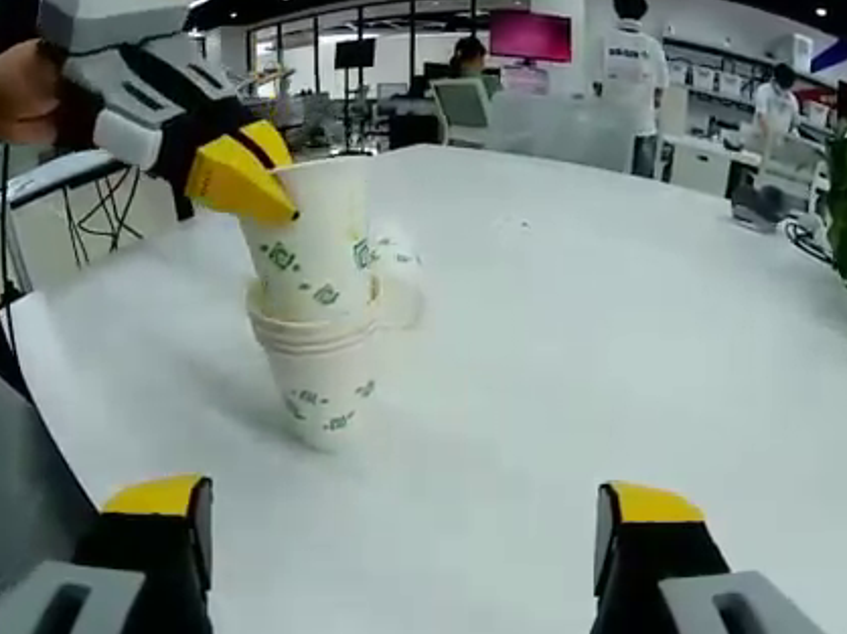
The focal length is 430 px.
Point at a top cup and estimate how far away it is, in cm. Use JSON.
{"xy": [311, 260], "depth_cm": 18.2}
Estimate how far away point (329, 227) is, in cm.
18.0
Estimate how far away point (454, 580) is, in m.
0.16
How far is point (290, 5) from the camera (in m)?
4.62
